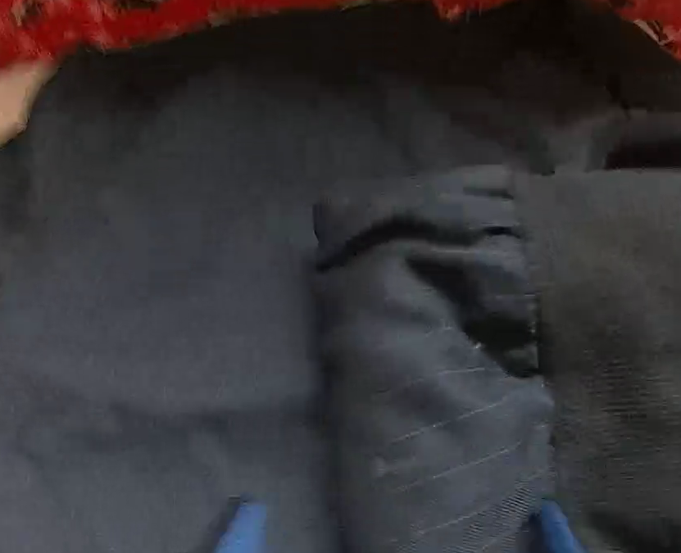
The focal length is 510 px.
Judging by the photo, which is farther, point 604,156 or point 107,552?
point 604,156

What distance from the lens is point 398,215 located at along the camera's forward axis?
4.80 inches

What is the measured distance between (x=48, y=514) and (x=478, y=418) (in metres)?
0.117

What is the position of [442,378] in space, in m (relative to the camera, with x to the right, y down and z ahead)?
(0.022, 0.022, 0.108)

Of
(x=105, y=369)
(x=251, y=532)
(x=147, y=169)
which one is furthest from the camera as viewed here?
(x=147, y=169)

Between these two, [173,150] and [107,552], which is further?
[173,150]

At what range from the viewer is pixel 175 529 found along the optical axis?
11.1cm

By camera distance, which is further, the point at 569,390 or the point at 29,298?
the point at 29,298

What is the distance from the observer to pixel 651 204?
0.111 meters

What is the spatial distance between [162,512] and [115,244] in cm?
9.4

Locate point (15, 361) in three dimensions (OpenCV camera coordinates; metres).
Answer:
(-0.104, 0.021, 0.135)

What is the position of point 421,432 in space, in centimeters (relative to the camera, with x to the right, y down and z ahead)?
(1.7, 3.4, 10.5)

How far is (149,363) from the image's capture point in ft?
0.449

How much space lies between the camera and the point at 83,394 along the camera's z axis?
0.131 meters

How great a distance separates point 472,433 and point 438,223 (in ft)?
0.165

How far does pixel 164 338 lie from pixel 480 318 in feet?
0.296

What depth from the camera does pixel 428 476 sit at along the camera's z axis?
10.1 cm

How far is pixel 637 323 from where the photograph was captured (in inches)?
4.13

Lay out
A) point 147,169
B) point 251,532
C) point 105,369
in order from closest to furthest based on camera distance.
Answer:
point 251,532 → point 105,369 → point 147,169

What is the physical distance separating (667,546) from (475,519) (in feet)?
0.169

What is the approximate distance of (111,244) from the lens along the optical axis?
16.5cm

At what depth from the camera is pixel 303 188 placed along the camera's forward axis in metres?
0.174
